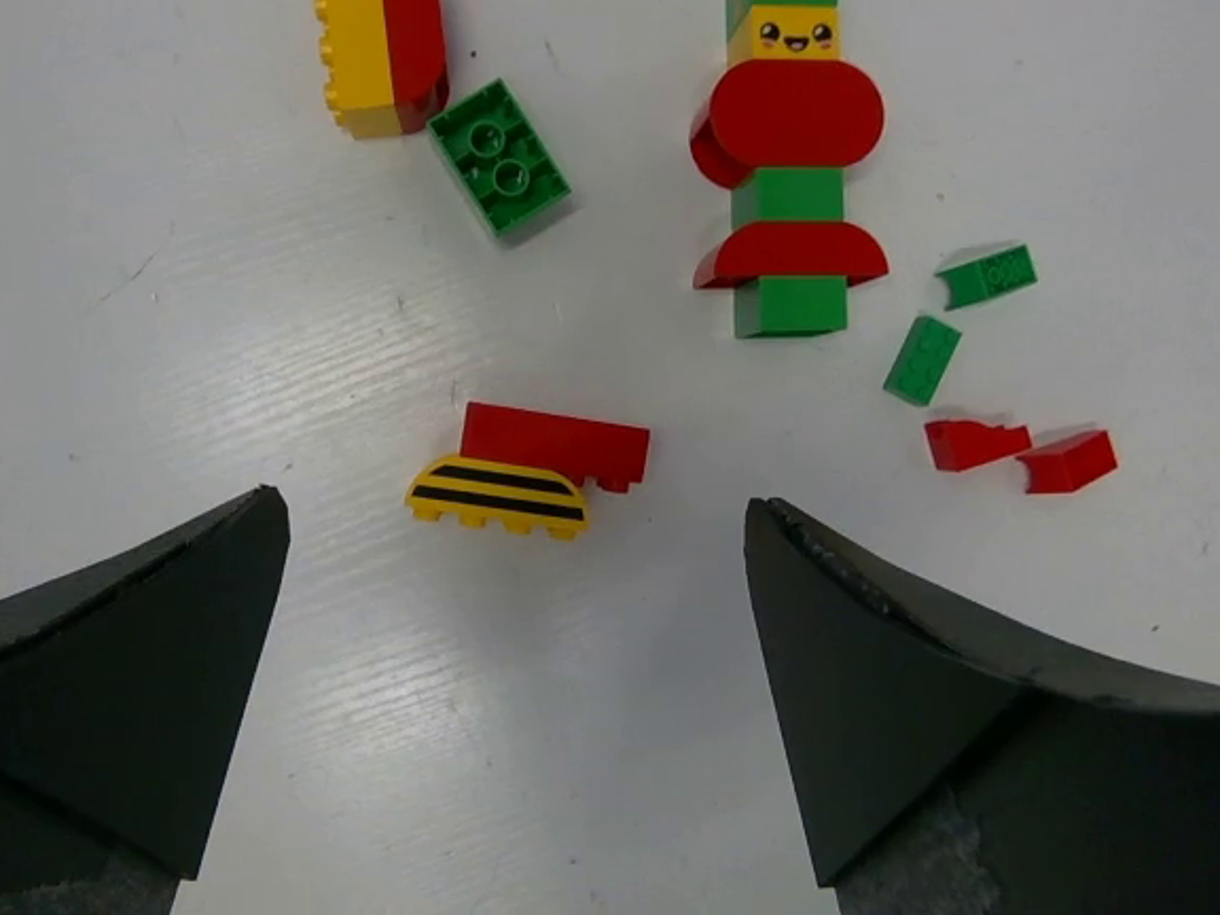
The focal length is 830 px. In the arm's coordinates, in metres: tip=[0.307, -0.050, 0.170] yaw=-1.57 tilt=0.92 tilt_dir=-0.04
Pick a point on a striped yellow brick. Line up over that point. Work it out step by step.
Striped yellow brick: pixel (496, 494)
Where the gripper would land: (507, 478)
Error right in the picture ≈ -0.004 m
Error up in the picture ≈ -0.006 m
Picture right, in the arm's axes = (cos(yaw), sin(yaw)) = (cos(-1.57), sin(-1.57)) = (0.001, -1.000)
Picture up, in the arm's axes = (-sin(yaw), cos(yaw)) = (1.000, 0.001)
Move = error right * picture right + error up * picture up = -0.004 * (0.001, -1.000) + (-0.006) * (1.000, 0.001) = (-0.006, 0.004) m
New position = tip + move = (0.307, -0.050) + (-0.006, 0.004) = (0.301, -0.046) m
Length of the move = sqrt((-0.006)^2 + 0.004^2) = 0.007 m
Lined up before the move (within 0.02 m)? 0.007 < 0.02, so yes
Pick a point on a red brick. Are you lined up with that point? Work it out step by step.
Red brick: pixel (553, 441)
Where the gripper would land: (507, 478)
Error right in the picture ≈ 0.016 m
Error up in the picture ≈ 0.013 m
Picture right, in the arm's axes = (cos(yaw), sin(yaw)) = (cos(-1.57), sin(-1.57)) = (0.001, -1.000)
Picture up, in the arm's axes = (-sin(yaw), cos(yaw)) = (1.000, 0.001)
Move = error right * picture right + error up * picture up = 0.016 * (0.001, -1.000) + 0.013 * (1.000, 0.001) = (0.013, -0.016) m
New position = tip + move = (0.307, -0.050) + (0.013, -0.016) = (0.320, -0.066) m
Length of the move = sqrt(0.013^2 + (-0.016)^2) = 0.021 m
Lined up (within 0.02 m)? 0.021 >= 0.02, so no
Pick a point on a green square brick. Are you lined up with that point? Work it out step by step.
Green square brick: pixel (500, 157)
Where the gripper would land: (507, 478)
Error right in the picture ≈ -0.004 m
Error up in the picture ≈ 0.113 m
Picture right, in the arm's axes = (cos(yaw), sin(yaw)) = (cos(-1.57), sin(-1.57)) = (0.001, -1.000)
Picture up, in the arm's axes = (-sin(yaw), cos(yaw)) = (1.000, 0.001)
Move = error right * picture right + error up * picture up = -0.004 * (0.001, -1.000) + 0.113 * (1.000, 0.001) = (0.113, 0.004) m
New position = tip + move = (0.307, -0.050) + (0.113, 0.004) = (0.420, -0.046) m
Length of the move = sqrt(0.113^2 + 0.004^2) = 0.113 m
Lined up (within 0.02 m)? 0.113 >= 0.02, so no
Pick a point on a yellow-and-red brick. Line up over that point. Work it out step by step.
Yellow-and-red brick: pixel (382, 26)
Where the gripper would land: (507, 478)
Error right in the picture ≈ -0.045 m
Error up in the picture ≈ 0.152 m
Picture right, in the arm's axes = (cos(yaw), sin(yaw)) = (cos(-1.57), sin(-1.57)) = (0.001, -1.000)
Picture up, in the arm's axes = (-sin(yaw), cos(yaw)) = (1.000, 0.001)
Move = error right * picture right + error up * picture up = -0.045 * (0.001, -1.000) + 0.152 * (1.000, 0.001) = (0.152, 0.045) m
New position = tip + move = (0.307, -0.050) + (0.152, 0.045) = (0.459, -0.005) m
Length of the move = sqrt(0.152^2 + 0.045^2) = 0.159 m
Lined up before the move (within 0.02 m)? 0.159 >= 0.02, so no
